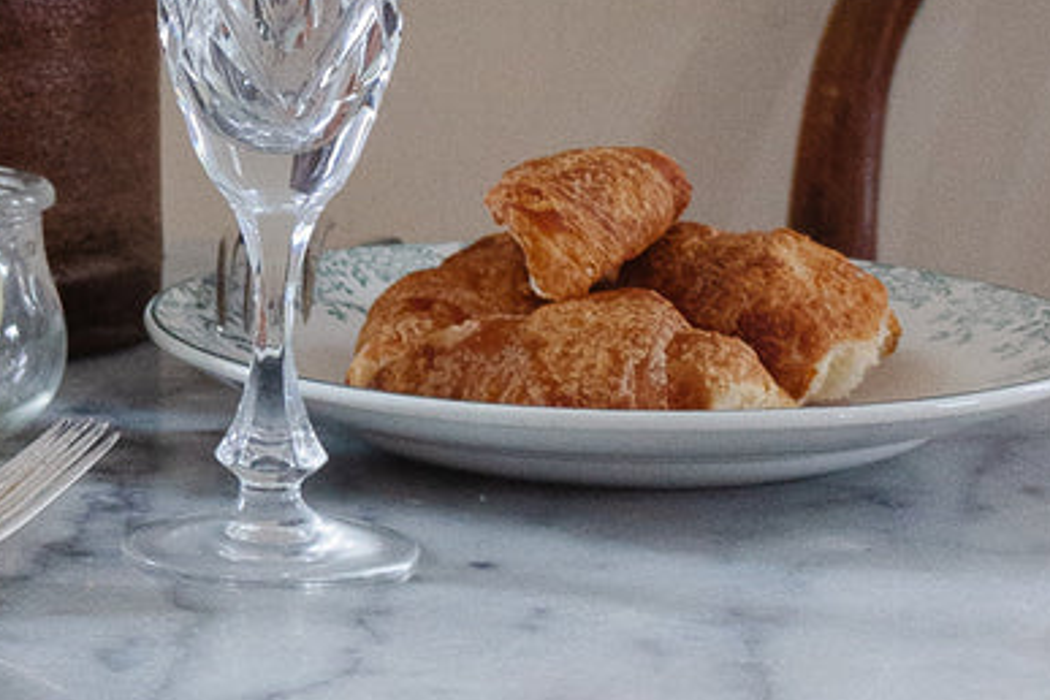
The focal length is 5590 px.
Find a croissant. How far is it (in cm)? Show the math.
Position in the image: (587, 359)
Endpoints: (381, 373), (766, 373)
Apparent size = 766 − 381 = 385 px
True size ≈ 8.7 cm
Distance from the camera = focal length × true size ÷ apparent size = 5590 × 8.7 ÷ 385 = 126.3 cm
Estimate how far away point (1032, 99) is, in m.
1.77
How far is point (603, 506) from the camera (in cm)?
125.5
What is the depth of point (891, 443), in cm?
124.9
